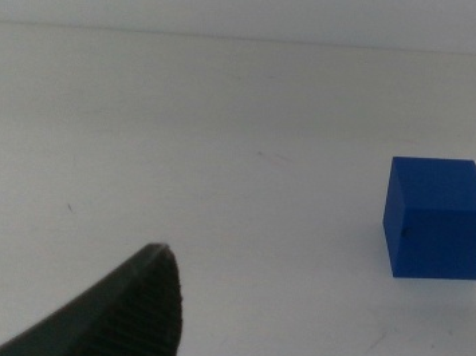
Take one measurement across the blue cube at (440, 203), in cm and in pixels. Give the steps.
True size ≈ 6.8 cm
Endpoints: (438, 279), (442, 160)
Size in the image = sqrt((442 - 438)^2 + (279 - 160)^2) = 119 px
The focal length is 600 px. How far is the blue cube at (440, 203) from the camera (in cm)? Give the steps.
Distance = focal length * true size / size in the image = 600 * 6.8 / 119 = 34.3 cm
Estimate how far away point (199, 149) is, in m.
0.44
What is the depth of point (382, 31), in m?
0.63
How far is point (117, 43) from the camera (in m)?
0.60
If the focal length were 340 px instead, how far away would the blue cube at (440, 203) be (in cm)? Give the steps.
Distance = focal length * true size / size in the image = 340 * 6.8 / 119 = 19.4 cm
